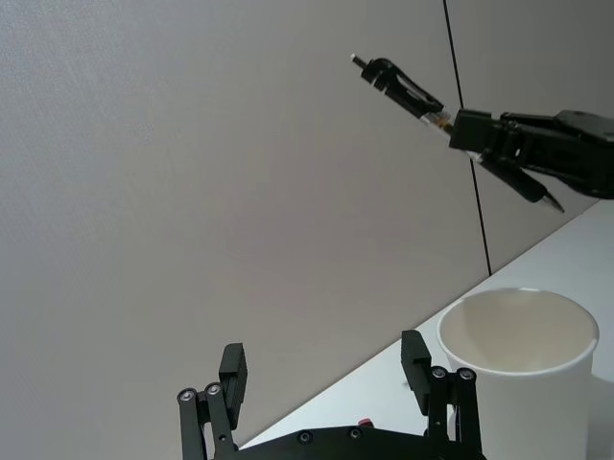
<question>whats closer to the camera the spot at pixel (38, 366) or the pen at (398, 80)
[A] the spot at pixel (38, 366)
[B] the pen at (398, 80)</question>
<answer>B</answer>
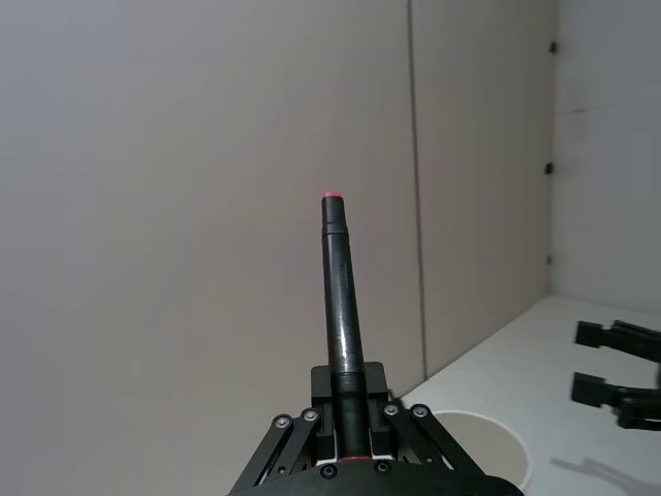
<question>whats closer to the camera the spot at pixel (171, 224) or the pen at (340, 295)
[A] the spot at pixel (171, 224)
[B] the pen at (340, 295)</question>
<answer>B</answer>
